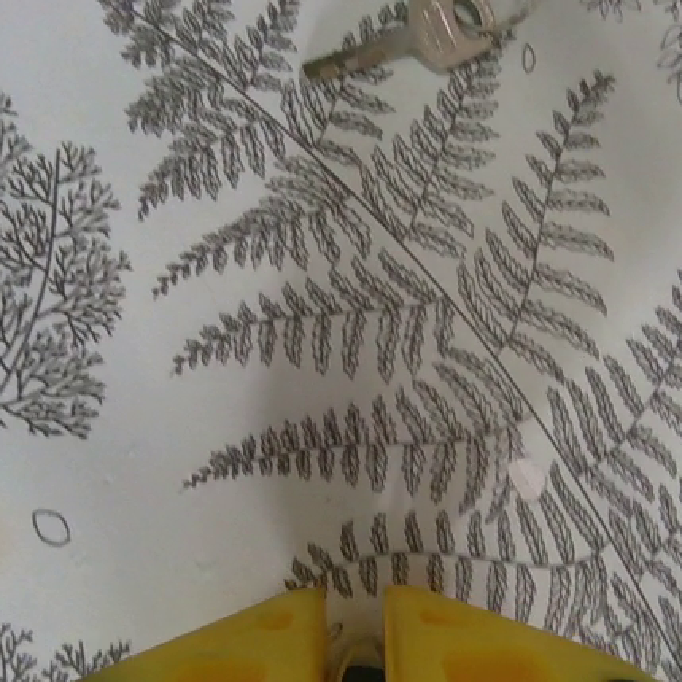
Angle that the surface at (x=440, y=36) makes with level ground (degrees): 1
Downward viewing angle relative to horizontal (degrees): 78
